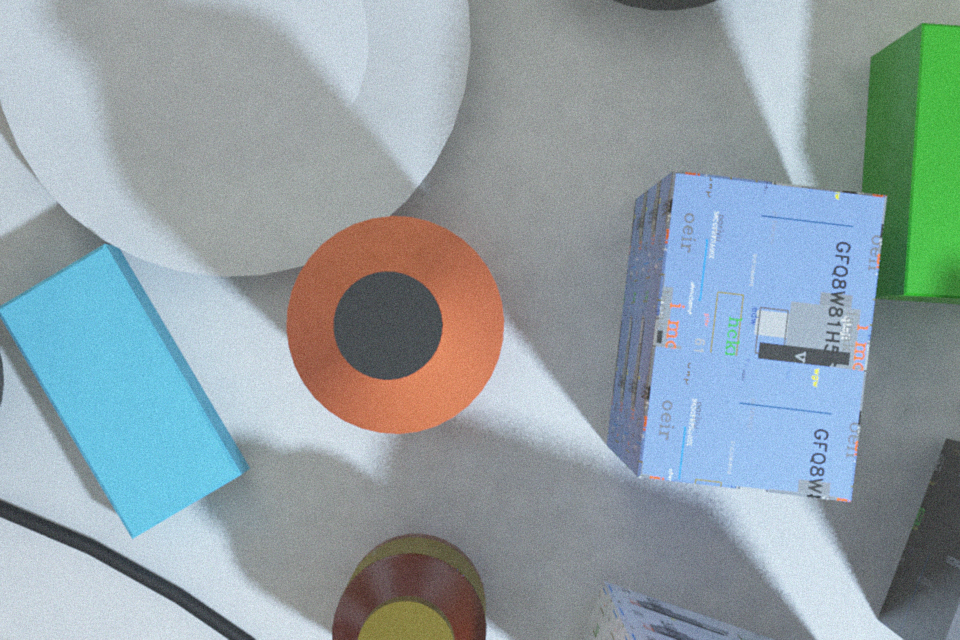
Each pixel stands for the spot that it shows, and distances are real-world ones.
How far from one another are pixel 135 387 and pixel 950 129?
0.936 feet

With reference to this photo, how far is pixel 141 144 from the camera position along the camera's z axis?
30.78 inches

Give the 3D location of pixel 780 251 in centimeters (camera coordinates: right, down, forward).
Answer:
(8.6, -2.0, 63.1)

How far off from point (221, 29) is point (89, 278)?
4.02 inches

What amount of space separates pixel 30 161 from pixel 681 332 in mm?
261

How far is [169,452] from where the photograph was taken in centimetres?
75.5

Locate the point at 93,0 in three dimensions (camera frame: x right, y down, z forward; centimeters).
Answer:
(-13.7, -11.3, 78.0)

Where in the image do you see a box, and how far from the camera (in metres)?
[746,334], 0.631 metres

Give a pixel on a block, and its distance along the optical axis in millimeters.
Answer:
(123,389), 755 millimeters

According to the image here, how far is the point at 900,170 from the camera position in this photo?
71.4 cm

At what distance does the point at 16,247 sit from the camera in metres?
0.787

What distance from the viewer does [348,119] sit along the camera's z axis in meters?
0.782

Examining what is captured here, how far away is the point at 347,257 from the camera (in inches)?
25.44

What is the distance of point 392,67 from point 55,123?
0.120m

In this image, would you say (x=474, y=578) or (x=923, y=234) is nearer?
(x=923, y=234)

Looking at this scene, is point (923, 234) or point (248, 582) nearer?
point (923, 234)

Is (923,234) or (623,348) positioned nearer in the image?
(923,234)

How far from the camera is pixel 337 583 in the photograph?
2.582ft

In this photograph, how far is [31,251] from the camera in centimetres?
78.7
